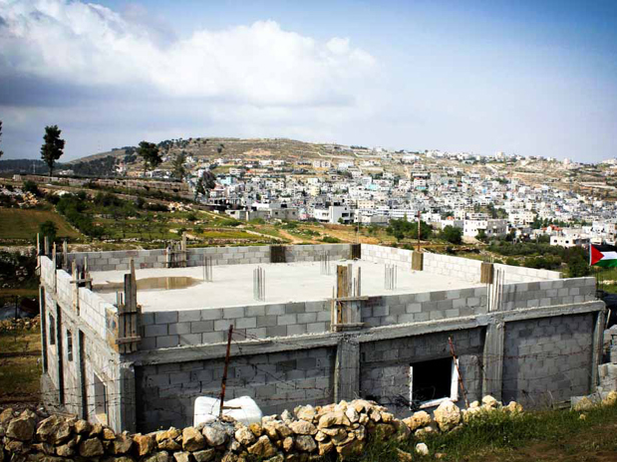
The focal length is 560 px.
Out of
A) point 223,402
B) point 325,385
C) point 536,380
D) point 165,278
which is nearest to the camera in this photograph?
point 223,402

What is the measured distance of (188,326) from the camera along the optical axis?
10.5 metres

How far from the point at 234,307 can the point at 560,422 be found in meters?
6.68

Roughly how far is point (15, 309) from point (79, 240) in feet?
65.8

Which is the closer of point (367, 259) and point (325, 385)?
point (325, 385)

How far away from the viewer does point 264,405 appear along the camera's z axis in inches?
438

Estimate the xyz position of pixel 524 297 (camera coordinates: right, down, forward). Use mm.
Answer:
(5485, 1683, 14223)

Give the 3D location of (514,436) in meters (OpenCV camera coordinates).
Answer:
(3.69, 3.68, 10.03)

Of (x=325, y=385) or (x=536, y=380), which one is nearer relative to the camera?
(x=325, y=385)

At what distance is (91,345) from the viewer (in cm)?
1191

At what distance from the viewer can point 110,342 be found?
405 inches

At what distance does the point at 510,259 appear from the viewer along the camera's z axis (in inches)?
3045

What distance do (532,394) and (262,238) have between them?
47755 millimetres

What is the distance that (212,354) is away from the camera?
1065 centimetres

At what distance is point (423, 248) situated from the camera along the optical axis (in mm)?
73532

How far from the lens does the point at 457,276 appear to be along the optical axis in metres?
19.3

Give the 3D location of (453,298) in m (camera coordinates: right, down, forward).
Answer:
(3.42, 1.59, 13.29)

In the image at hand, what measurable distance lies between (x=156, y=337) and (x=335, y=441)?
12.4ft

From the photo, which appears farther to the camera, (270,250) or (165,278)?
(270,250)

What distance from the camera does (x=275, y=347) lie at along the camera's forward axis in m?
11.2

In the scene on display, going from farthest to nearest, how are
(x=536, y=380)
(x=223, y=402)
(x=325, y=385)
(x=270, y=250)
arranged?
1. (x=270, y=250)
2. (x=536, y=380)
3. (x=325, y=385)
4. (x=223, y=402)

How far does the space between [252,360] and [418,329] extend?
3.98m

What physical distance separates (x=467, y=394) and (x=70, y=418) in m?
9.12
